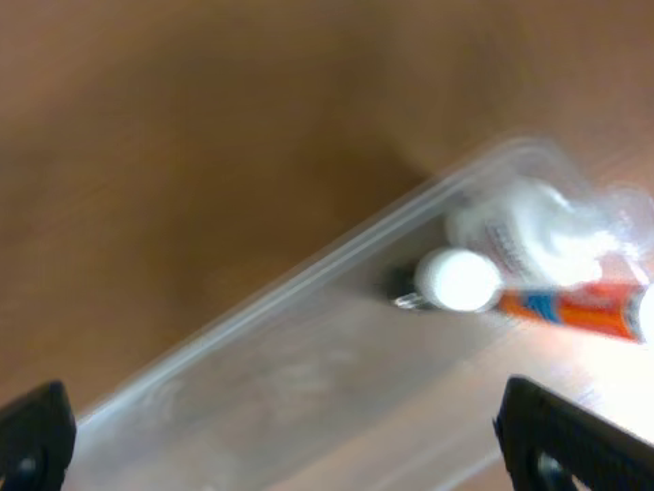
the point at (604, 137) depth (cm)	35
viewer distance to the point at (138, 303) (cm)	32
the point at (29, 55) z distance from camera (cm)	32
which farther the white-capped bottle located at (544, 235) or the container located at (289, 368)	container
